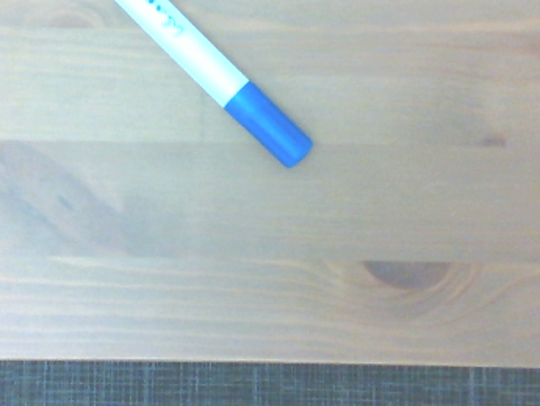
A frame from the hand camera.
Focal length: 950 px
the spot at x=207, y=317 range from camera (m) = 0.37
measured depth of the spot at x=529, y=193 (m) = 0.38
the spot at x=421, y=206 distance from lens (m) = 0.37
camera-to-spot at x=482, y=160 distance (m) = 0.37
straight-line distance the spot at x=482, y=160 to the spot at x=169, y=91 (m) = 0.12
